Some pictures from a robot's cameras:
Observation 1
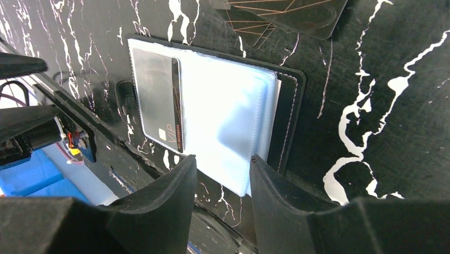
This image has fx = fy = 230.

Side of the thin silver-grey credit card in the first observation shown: left.
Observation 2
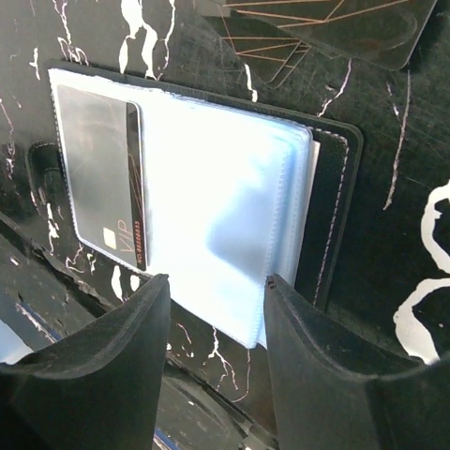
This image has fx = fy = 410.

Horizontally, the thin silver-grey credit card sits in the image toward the left.
